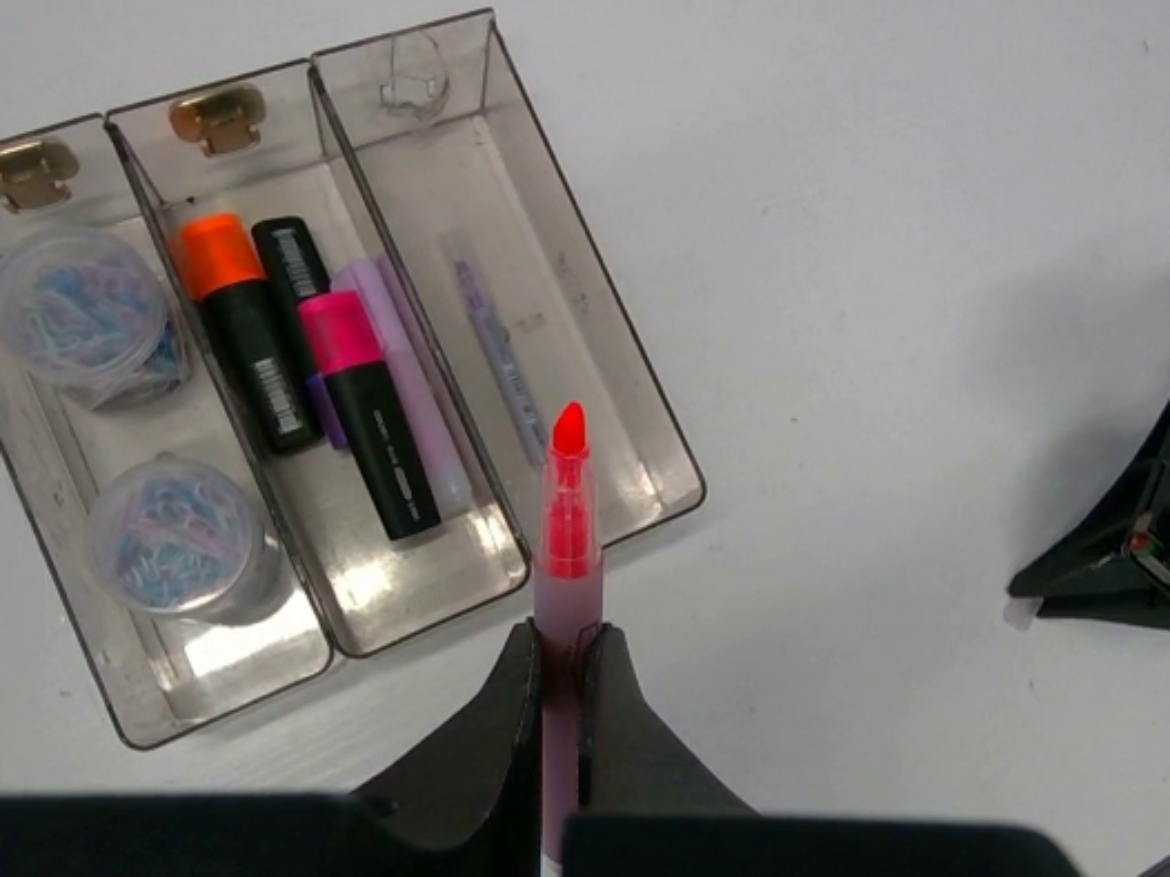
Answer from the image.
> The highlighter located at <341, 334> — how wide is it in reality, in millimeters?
about 25 millimeters
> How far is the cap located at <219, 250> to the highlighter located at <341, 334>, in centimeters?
about 6.9 centimeters
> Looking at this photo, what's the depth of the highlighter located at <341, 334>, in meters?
about 0.358 meters
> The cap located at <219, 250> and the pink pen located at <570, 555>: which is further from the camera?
the cap
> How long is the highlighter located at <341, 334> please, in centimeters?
about 10.4 centimeters
